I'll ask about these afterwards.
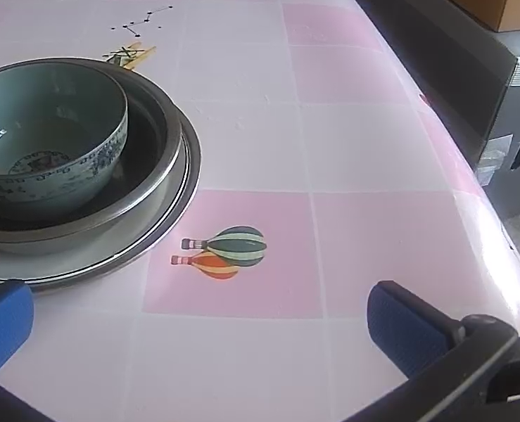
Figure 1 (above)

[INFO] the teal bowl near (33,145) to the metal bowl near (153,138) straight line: 9 centimetres
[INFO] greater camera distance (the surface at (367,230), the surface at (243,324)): the surface at (367,230)
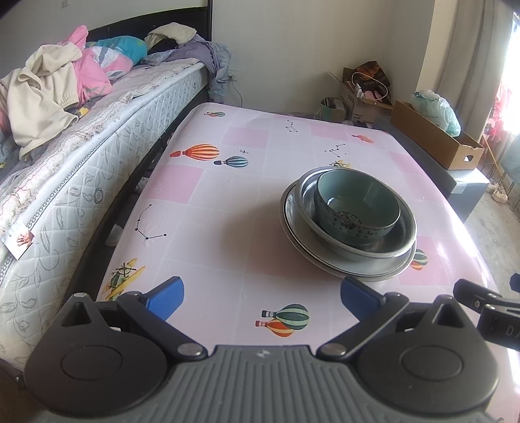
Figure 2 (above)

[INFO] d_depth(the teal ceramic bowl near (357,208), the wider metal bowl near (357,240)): 7 centimetres
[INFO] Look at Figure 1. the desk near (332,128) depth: 41 centimetres
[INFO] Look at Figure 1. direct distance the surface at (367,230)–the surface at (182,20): 31 centimetres
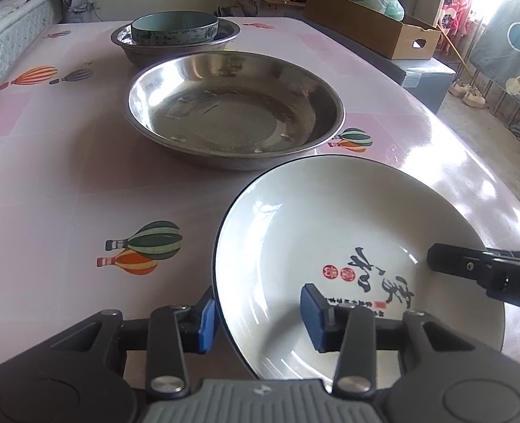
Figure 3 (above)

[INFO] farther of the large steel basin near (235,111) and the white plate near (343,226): the large steel basin
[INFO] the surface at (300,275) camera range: 18 centimetres
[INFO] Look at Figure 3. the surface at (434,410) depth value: 5 centimetres
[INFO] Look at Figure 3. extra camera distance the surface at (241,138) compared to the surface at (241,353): 15 centimetres
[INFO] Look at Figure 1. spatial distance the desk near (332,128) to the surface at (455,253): 14 centimetres
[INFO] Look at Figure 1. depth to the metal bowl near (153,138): 31 centimetres
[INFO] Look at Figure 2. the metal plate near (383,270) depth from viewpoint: 25 centimetres
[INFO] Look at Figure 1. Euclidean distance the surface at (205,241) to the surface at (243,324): 6 centimetres
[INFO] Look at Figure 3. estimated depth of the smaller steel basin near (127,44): 31 centimetres
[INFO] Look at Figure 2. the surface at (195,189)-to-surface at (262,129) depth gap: 18 centimetres
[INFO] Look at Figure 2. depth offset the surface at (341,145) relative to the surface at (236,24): -80 centimetres
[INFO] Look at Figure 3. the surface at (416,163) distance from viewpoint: 29 centimetres
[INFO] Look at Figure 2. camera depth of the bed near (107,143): 56 centimetres
